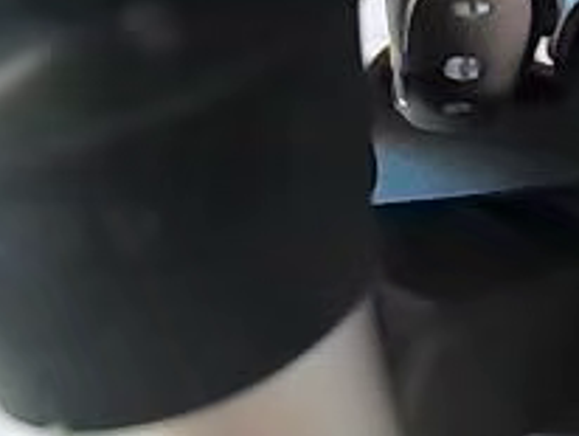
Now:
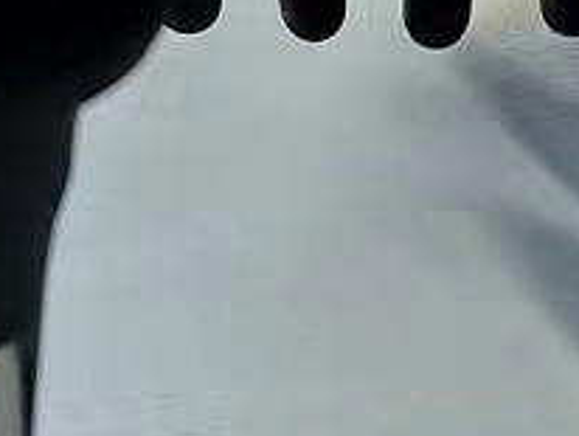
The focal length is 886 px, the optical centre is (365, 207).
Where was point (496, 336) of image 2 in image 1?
out of view
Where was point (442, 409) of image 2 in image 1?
out of view
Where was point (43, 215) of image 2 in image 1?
on the gripper
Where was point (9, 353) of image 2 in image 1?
on the gripper
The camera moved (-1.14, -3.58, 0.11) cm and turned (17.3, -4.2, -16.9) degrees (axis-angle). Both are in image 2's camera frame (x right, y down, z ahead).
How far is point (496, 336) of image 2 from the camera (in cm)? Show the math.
In image 1: out of view, so can't triangulate
Depth by eye ~ 22.3 cm
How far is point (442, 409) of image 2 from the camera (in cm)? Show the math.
In image 1: out of view, so can't triangulate
Depth by eye ~ 22.2 cm
